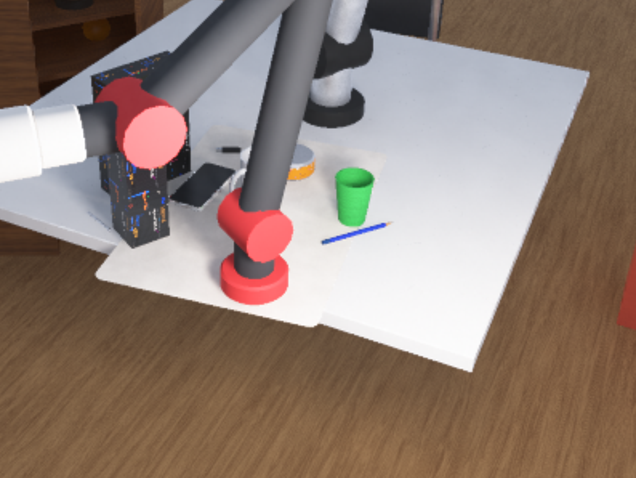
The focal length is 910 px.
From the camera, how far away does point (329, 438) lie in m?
2.166

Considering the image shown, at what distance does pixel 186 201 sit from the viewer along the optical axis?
1573 millimetres

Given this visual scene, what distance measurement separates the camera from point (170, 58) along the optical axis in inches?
41.59

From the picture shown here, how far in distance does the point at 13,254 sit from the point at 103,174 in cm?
120.3

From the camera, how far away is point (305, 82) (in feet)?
3.990

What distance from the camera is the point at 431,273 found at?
4.780 ft

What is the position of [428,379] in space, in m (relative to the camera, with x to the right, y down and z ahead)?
(0.277, 0.350, 2.340)

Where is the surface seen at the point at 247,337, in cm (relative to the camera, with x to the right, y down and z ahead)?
(-18.7, 25.9, 242.9)

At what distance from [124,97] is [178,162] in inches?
23.80

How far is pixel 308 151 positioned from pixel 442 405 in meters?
0.880

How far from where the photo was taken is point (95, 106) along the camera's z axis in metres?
1.023

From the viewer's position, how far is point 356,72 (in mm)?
2040

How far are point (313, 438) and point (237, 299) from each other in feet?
2.913

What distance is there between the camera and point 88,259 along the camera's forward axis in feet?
8.748
